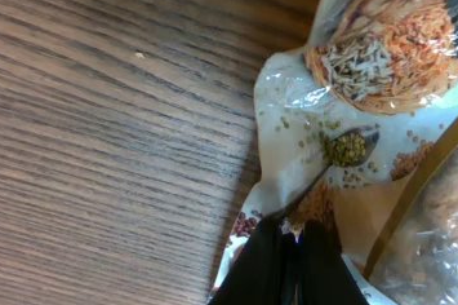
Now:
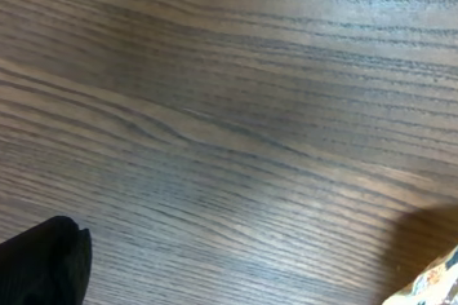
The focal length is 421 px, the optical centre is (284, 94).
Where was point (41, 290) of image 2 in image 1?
on the gripper
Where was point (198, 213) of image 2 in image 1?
[42, 26]
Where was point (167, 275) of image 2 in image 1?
[15, 159]
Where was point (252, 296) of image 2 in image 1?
[188, 205]
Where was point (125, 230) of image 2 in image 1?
out of view
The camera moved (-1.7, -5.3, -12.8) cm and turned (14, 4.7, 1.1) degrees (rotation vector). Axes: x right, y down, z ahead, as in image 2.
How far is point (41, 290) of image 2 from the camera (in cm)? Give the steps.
Match in image 1: it moves with the camera, so can't triangulate
Depth ≈ 8.2 cm
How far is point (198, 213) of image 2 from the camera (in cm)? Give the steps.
Match in image 1: (42, 26)
Lens distortion: small
Corrected for the turn = (42, 26) rotated by (-14, -4.7, -1.1) degrees = (-4, 134)
Shift in x = -4 - 198 = -202 px
Pixels from centre = -4 - 284 = -288 px
Depth = (focal length * move right - pixels from centre * move ahead) / shift = (421 * (-1.7) - (-288) * (-12.8)) / (-202) = (-715.7 - 3686.4) / (-202) = -4402.1 / (-202) = 21.8 cm
